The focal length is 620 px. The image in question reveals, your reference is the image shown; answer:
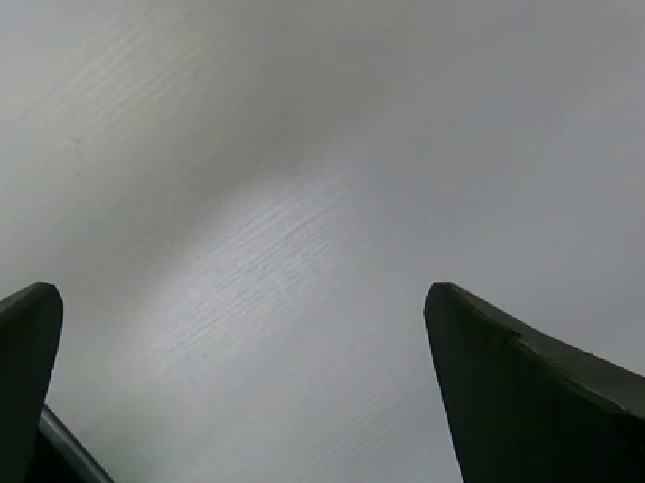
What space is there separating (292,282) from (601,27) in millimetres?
211

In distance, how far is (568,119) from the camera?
34.3 cm

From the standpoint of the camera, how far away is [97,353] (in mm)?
339

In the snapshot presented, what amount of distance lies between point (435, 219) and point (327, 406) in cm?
12.3

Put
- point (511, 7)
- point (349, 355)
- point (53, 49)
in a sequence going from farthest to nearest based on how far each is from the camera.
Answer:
1. point (349, 355)
2. point (511, 7)
3. point (53, 49)

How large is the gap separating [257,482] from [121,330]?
0.122 metres

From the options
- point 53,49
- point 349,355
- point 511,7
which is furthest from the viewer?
point 349,355

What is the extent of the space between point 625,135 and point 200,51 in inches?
9.12

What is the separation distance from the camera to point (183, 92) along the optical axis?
31.2 cm

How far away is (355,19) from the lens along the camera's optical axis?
1.036ft

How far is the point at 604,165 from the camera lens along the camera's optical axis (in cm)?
35.2

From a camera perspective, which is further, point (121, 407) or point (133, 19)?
point (121, 407)

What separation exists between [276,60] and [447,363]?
217 millimetres

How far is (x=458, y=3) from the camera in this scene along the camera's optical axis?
0.321 metres

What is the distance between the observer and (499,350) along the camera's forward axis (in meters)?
0.113

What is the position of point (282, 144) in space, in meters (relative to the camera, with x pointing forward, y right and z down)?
(0.326, -0.021, -0.051)

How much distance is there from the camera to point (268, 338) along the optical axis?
34.9cm

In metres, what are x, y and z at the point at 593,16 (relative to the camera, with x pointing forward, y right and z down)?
(0.332, 0.140, -0.117)

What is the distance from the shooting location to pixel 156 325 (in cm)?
33.9

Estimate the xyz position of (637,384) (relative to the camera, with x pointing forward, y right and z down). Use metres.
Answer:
(0.096, 0.046, 0.021)

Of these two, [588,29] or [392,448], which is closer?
[588,29]

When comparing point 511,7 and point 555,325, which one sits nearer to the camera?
point 511,7

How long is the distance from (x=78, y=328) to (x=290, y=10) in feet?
0.674
